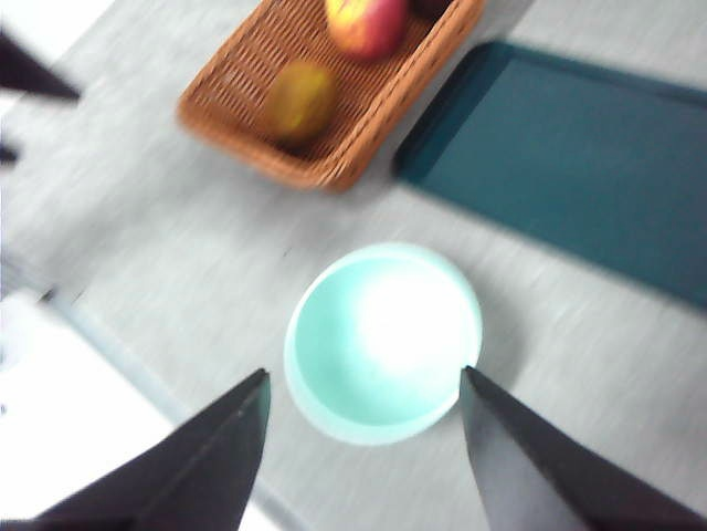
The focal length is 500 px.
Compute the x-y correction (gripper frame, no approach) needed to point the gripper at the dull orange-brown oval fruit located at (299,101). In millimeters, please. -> 52 mm left, 48 mm up
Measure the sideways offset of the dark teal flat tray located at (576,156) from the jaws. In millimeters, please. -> 157 mm right
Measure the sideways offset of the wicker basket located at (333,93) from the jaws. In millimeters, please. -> 25 mm left
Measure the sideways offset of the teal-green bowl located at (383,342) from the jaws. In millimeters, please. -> 15 mm right
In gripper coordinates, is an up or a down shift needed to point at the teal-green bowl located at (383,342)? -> down
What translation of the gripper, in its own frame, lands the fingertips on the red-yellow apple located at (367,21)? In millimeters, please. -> 4 mm right, 109 mm up, 352 mm forward
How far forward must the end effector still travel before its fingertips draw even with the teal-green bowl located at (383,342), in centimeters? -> approximately 21.0 cm
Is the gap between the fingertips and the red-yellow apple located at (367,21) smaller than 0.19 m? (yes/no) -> no
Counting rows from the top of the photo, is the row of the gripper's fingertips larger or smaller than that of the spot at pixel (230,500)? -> smaller
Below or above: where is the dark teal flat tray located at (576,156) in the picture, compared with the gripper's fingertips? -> above
